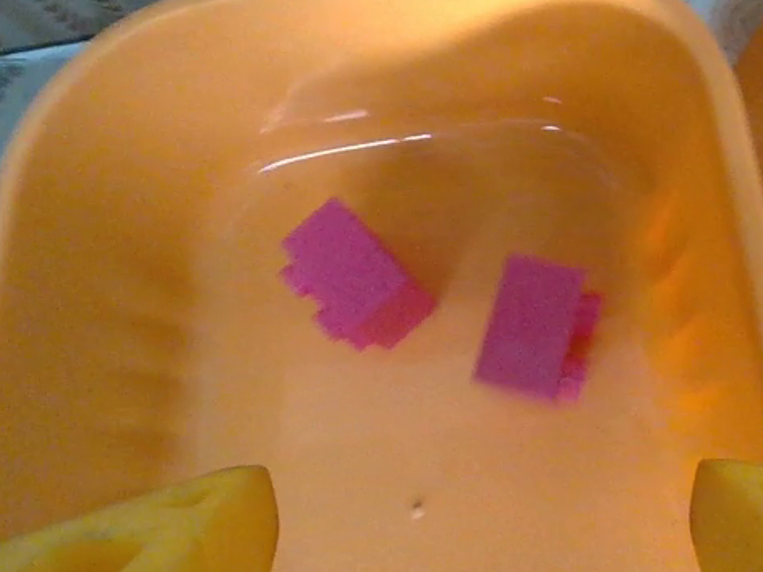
I need the approach-axis distance from the fingertips to the orange tub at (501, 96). A rough figure will do.

Approximately 11 cm.

to reach the pink lego at (371, 302) do the jaws go right? Yes or no?

No.

Would the pink lego at (371, 302) remain out ahead of the end effector after it moves 3.6 cm forward? Yes or no?

Yes.

vertical offset of the orange tub from the tool axis in the tool frame? A rough figure will do.

4 cm up.

